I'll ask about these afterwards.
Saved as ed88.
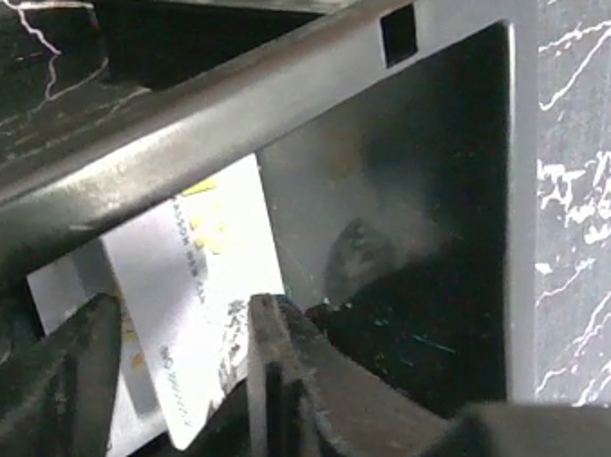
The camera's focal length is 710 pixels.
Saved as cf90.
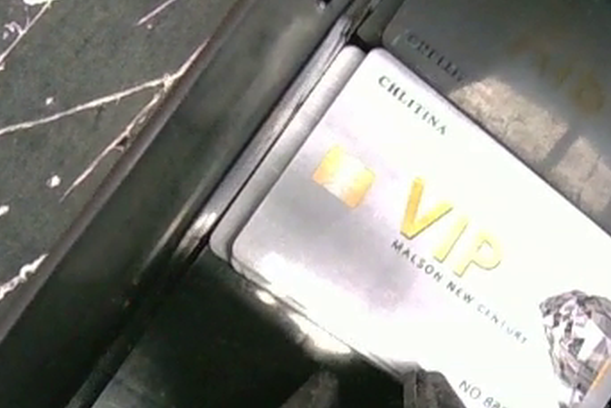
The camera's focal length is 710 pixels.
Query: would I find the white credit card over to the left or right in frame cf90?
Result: right
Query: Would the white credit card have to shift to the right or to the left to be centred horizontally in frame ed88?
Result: right
